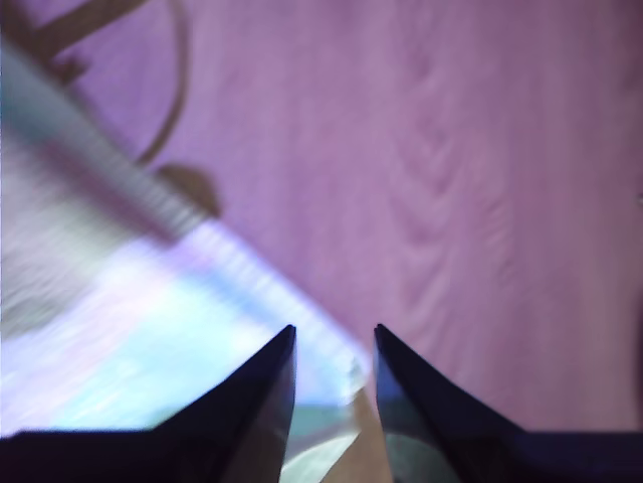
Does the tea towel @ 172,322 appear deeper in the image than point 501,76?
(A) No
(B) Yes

(A)

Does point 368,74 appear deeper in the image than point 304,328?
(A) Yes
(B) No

(A)

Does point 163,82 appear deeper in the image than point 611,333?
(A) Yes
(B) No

(B)

